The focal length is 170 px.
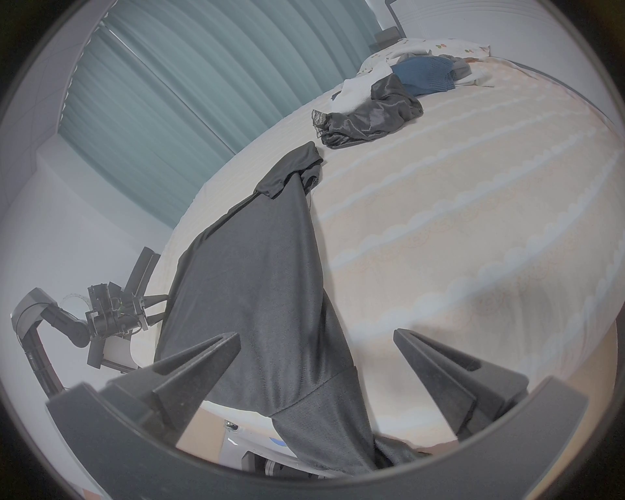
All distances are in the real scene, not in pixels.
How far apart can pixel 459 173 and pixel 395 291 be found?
0.513 ft

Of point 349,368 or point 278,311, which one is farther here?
point 278,311

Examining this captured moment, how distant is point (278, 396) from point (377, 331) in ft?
0.356

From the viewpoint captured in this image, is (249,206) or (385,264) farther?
(249,206)

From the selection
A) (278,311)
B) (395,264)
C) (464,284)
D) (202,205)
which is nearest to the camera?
(464,284)

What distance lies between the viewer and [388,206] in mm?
175

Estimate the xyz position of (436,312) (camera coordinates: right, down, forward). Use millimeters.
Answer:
(92, 46, 103)

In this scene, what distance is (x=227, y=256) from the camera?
0.308 m

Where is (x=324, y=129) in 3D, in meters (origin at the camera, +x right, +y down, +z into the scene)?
(0.025, -0.259, 0.312)

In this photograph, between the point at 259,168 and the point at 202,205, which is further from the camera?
the point at 202,205

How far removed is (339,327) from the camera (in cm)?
13.5

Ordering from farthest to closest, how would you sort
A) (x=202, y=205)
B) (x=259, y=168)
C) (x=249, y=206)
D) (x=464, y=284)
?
(x=202, y=205) → (x=259, y=168) → (x=249, y=206) → (x=464, y=284)

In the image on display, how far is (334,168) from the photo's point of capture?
272 mm

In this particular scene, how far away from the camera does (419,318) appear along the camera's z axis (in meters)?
0.108

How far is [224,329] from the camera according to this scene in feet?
0.662

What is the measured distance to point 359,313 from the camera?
0.135 m

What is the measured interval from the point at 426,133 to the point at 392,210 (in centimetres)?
16.9

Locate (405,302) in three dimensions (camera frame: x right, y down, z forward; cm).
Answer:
(7.3, 4.1, 12.0)

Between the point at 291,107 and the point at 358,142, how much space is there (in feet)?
4.519

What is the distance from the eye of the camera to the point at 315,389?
0.112m

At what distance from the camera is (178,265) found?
1.465ft

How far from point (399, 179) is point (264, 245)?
0.206 metres

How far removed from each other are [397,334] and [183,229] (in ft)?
3.379
